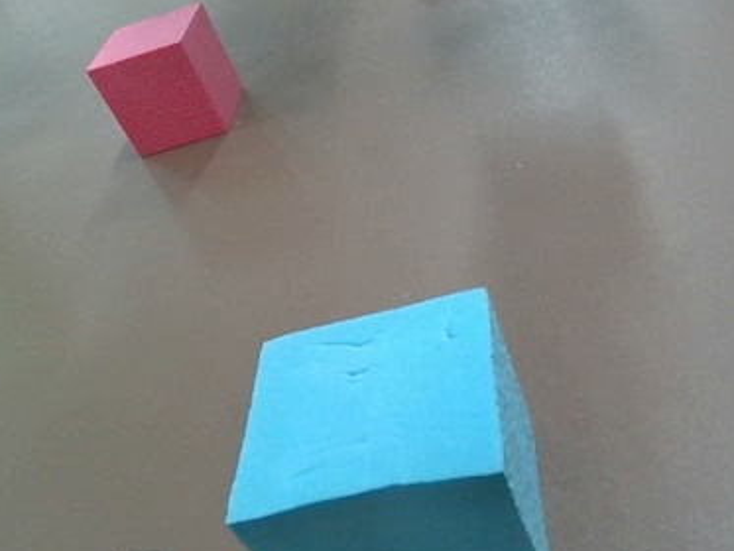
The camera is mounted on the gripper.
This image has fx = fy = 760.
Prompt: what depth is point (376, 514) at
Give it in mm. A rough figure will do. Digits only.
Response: 169

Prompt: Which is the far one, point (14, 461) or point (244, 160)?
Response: point (244, 160)

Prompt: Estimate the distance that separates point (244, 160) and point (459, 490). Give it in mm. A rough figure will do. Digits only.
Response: 314

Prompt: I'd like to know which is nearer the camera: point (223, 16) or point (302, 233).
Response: point (302, 233)

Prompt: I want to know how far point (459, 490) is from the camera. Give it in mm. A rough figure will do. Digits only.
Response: 162

